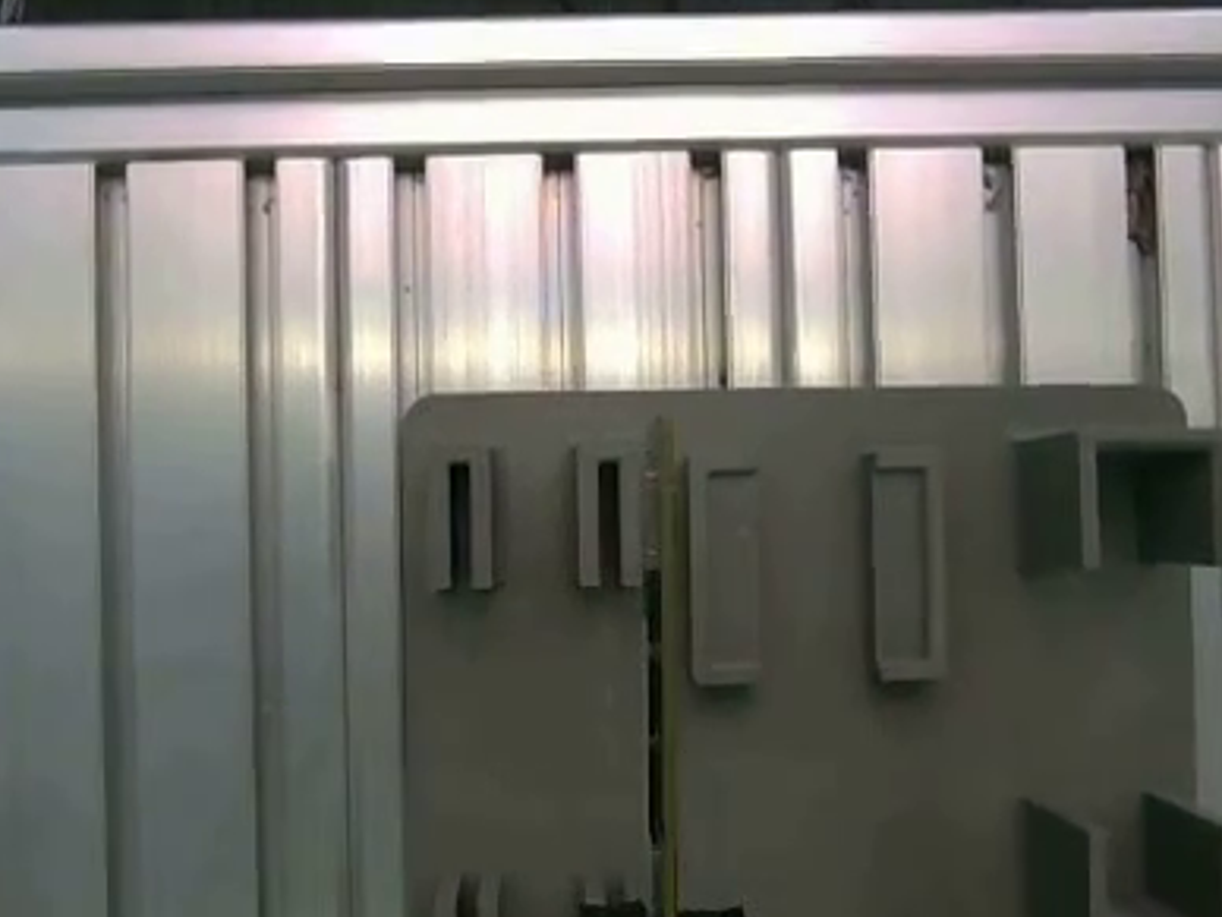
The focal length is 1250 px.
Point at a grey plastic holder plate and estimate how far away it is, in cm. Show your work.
Pixel: (896, 688)
Endpoints: (409, 699), (1192, 745)
Apparent size = sqrt((1192 - 409)^2 + (745 - 699)^2) = 784 px
Actual size: about 20.6 cm
Distance = focal length * actual size / apparent size = 1250 * 20.6 / 784 = 32.8 cm
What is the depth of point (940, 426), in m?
0.327
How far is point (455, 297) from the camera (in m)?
0.334
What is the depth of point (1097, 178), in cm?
33.8
